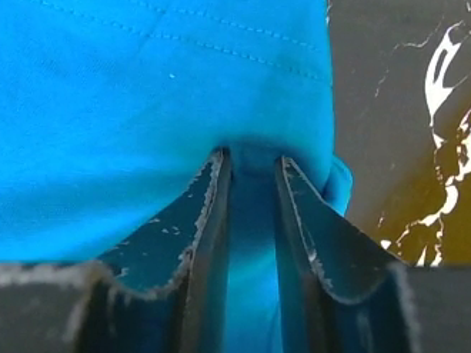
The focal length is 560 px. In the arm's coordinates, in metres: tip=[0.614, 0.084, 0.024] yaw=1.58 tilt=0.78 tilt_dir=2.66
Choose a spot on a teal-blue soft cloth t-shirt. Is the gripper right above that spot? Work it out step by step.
Teal-blue soft cloth t-shirt: at (22, 75)
Where the gripper would land: (247, 164)
Offset right in the image ≈ -0.055 m
Offset up in the image ≈ 0.028 m
Image right, in the arm's axes = (cos(yaw), sin(yaw)) = (cos(1.58), sin(1.58)) = (-0.009, 1.000)
Image up, in the arm's axes = (-sin(yaw), cos(yaw)) = (-1.000, -0.009)
Move = offset right × image right + offset up × image up = -0.055 × (-0.009, 1.000) + 0.028 × (-1.000, -0.009) = (-0.028, -0.055) m
Target = tip + move = (0.614, 0.084) + (-0.028, -0.055) = (0.586, 0.029) m
Length of the move = √((-0.028)² + (-0.055)²) = 0.062 m
Lined up (within 0.02 m)? 0.062 ≥ 0.02, so no
